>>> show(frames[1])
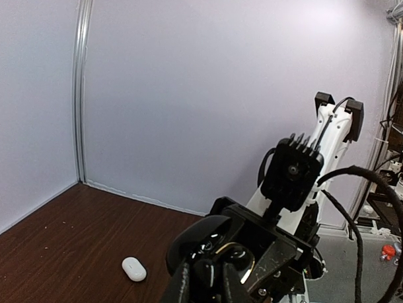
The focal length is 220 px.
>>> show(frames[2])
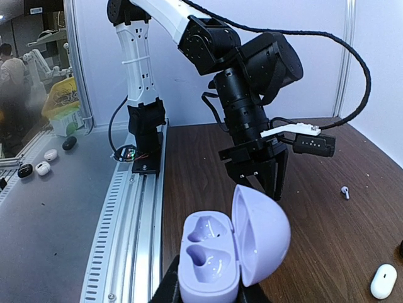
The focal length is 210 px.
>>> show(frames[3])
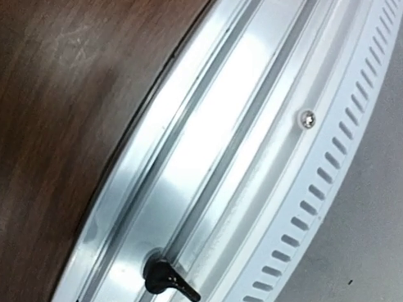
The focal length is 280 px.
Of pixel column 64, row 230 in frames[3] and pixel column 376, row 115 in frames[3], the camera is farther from pixel column 376, row 115 in frames[3].
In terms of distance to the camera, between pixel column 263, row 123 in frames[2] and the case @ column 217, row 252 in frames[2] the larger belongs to pixel column 263, row 123 in frames[2].
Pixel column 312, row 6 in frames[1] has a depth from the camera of 487 millimetres.
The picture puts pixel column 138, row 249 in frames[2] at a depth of 323 millimetres.
